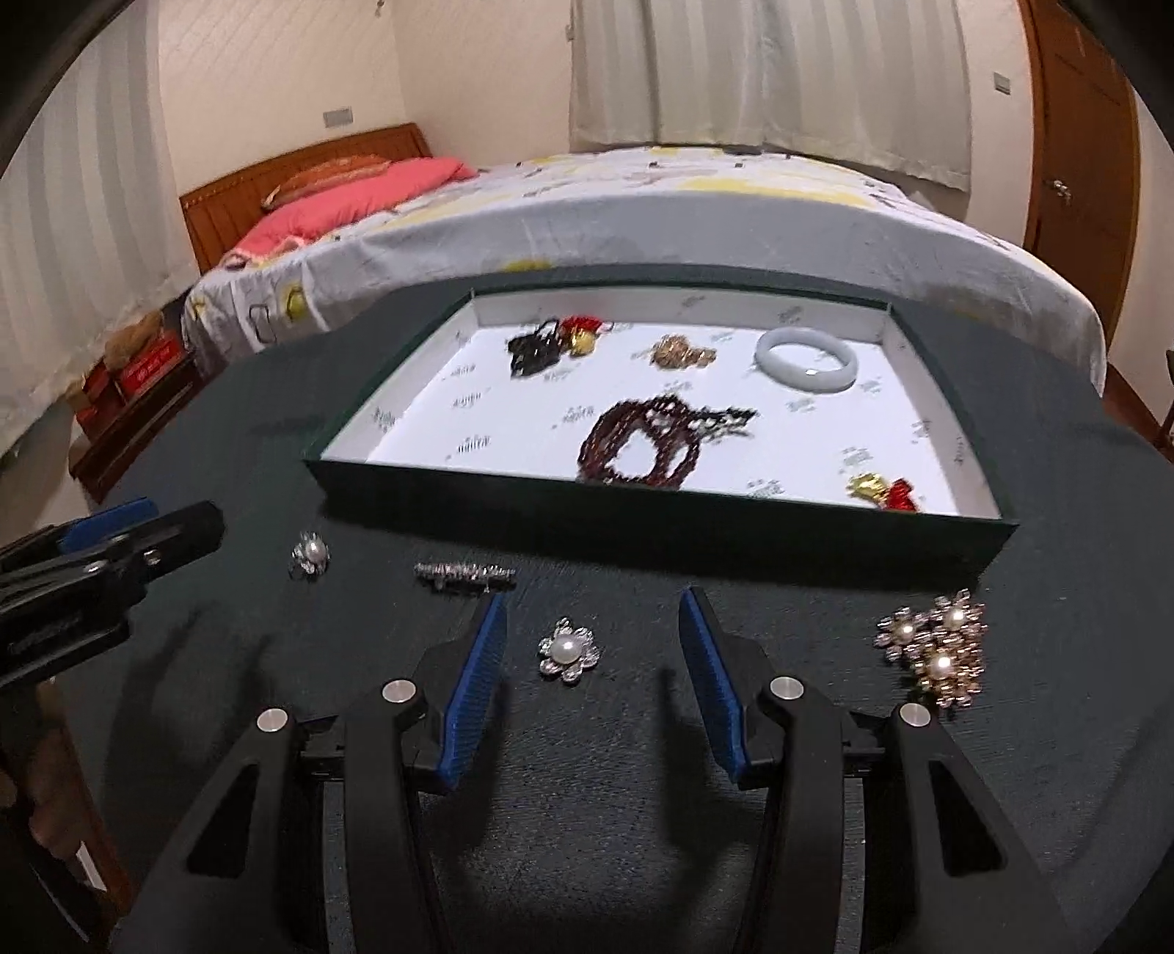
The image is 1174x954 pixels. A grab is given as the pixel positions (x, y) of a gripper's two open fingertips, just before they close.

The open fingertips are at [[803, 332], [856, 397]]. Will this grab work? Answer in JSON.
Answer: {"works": false, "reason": "blocked"}

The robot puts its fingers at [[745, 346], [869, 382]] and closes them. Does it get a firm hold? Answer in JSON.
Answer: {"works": true}

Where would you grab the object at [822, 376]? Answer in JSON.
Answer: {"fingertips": [[740, 346], [872, 376]]}

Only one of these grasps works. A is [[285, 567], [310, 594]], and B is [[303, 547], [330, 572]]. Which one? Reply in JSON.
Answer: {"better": "B", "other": "slips"}

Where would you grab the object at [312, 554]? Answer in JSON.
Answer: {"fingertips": [[298, 536], [339, 584]]}

